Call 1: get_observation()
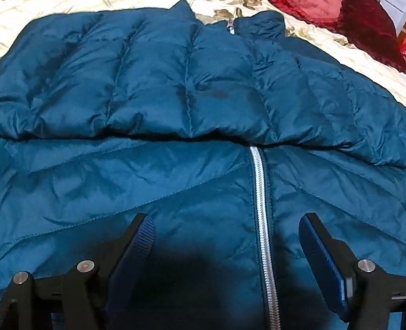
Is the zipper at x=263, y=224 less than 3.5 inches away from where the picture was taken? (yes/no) No.
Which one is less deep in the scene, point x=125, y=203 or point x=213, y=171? point x=125, y=203
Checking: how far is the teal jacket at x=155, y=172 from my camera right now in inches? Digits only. 6.1
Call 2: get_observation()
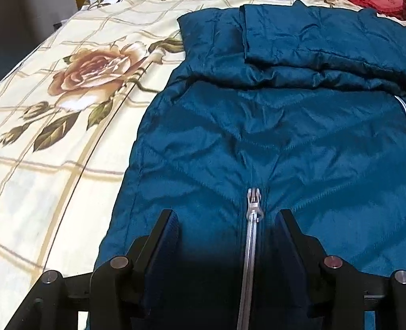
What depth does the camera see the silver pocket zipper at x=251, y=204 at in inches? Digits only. 6.0
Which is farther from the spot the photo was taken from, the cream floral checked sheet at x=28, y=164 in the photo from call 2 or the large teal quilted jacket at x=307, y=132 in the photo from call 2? cream floral checked sheet
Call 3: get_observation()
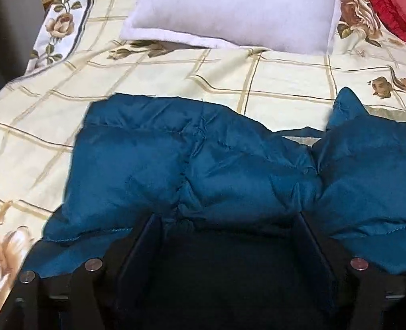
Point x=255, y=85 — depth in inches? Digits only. 11.1
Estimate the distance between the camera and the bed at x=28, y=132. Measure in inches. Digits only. 10.3
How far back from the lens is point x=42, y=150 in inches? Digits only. 9.8
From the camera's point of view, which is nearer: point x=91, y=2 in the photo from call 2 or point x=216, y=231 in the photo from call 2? point x=216, y=231 in the photo from call 2
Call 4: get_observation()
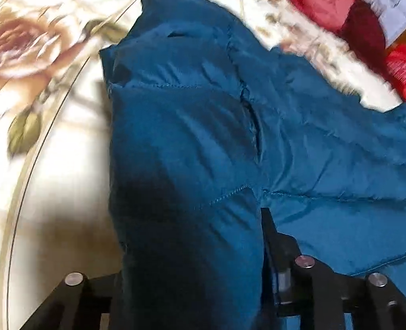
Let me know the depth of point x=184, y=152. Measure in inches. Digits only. 4.0
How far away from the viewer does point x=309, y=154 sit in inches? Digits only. 5.6
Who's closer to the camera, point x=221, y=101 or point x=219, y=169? point x=219, y=169
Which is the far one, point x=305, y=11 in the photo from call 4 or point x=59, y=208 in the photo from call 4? point x=305, y=11 in the photo from call 4
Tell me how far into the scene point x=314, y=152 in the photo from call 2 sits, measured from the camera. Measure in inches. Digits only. 6.7
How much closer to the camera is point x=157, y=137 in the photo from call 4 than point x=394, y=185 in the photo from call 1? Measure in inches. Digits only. 3.2
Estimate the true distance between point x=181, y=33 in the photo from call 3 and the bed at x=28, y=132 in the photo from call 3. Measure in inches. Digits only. 11.6
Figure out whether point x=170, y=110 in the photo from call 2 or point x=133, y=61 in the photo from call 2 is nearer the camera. point x=170, y=110 in the photo from call 2
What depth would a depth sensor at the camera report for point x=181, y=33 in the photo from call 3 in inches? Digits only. 15.2
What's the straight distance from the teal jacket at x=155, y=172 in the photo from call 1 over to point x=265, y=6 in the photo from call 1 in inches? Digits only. 33.6
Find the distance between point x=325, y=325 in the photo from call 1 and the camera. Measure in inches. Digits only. 4.1
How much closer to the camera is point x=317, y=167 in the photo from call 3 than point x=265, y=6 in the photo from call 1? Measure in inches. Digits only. 23.6
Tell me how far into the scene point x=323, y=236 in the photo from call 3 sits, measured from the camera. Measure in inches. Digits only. 3.4
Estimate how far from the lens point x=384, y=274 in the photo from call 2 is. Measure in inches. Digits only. 4.1
